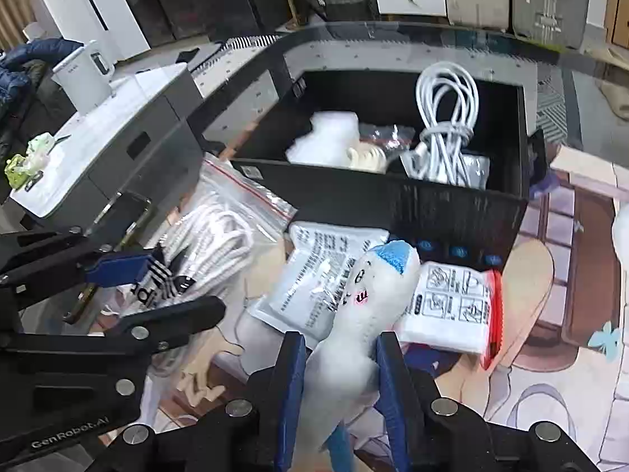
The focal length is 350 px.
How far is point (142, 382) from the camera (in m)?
0.106
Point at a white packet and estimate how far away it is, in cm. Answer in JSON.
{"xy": [305, 296], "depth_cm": 20.5}
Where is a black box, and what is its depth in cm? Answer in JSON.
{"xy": [458, 225], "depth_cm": 17.8}
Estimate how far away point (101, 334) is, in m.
0.236
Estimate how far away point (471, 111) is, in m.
0.202
